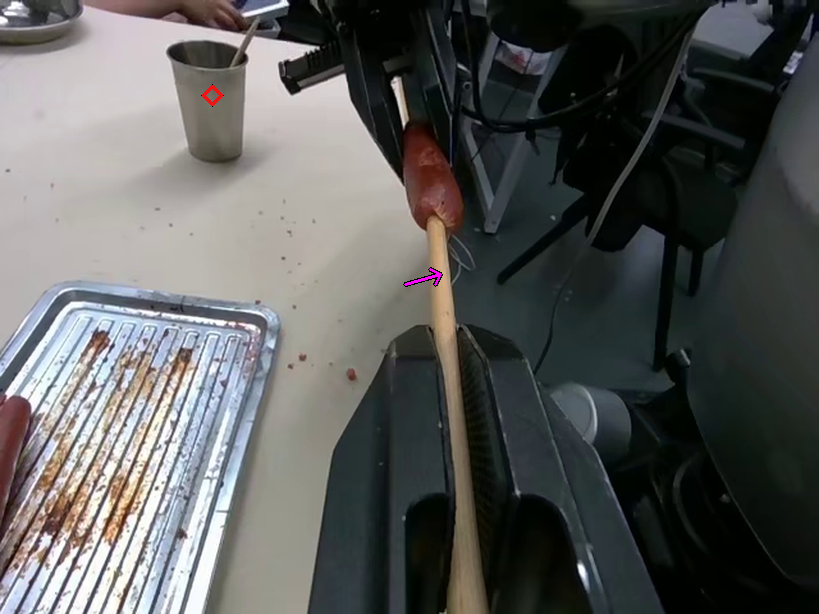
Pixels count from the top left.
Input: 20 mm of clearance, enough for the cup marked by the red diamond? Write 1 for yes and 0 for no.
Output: 0
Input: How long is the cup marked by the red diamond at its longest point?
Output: approx. 99 mm
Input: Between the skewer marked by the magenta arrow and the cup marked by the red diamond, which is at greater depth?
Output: the cup
